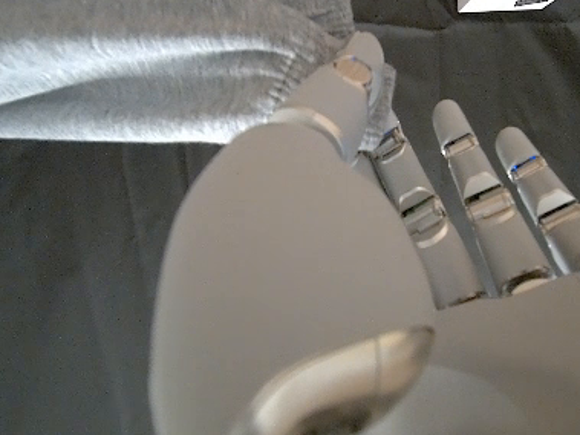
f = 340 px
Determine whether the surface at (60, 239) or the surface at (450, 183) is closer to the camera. the surface at (450, 183)
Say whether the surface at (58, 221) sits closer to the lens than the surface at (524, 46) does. no
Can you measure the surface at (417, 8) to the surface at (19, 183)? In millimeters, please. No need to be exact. 630 millimeters
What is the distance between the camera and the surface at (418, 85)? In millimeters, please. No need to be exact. 500 millimeters
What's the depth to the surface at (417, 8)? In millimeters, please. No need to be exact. 491 millimeters
